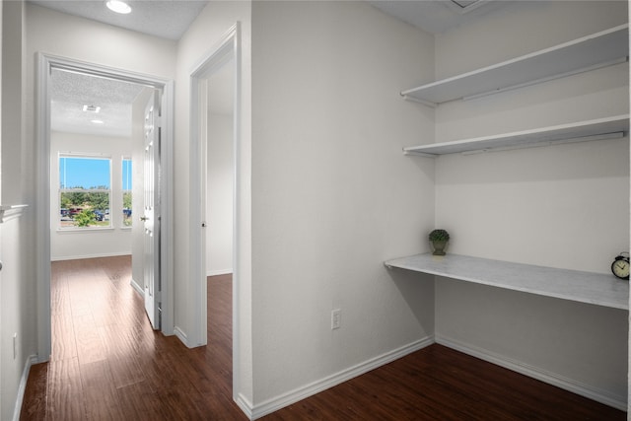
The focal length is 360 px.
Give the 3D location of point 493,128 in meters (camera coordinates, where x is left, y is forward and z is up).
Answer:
(-1.26, 2.53, 0.58)

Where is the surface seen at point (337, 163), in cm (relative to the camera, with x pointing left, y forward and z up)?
(-14, 224, 30)

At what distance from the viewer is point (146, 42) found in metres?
2.85

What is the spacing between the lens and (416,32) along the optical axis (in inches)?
107

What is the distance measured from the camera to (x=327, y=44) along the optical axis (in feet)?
7.13

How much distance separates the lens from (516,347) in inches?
94.7

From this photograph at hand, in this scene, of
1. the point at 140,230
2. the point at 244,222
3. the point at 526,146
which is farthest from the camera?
the point at 140,230

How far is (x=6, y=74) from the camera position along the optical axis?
213cm

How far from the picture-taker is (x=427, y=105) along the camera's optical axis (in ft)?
9.22

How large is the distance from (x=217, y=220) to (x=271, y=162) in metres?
3.94

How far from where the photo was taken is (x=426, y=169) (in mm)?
2828

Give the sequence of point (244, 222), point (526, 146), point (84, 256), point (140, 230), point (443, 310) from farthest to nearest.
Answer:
point (84, 256)
point (140, 230)
point (443, 310)
point (526, 146)
point (244, 222)

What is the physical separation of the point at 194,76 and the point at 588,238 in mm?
2806

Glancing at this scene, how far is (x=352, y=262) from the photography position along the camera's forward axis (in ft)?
7.60

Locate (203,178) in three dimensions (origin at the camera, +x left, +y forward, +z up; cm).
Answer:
(87, 278, 25)

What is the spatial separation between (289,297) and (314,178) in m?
0.70

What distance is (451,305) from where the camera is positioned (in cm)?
280

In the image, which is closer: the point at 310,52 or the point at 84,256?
the point at 310,52

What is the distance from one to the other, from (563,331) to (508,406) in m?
0.60

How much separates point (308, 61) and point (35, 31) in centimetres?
196

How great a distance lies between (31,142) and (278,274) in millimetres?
1994

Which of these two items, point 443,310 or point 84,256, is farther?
point 84,256

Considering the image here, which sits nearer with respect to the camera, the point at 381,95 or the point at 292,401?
the point at 292,401
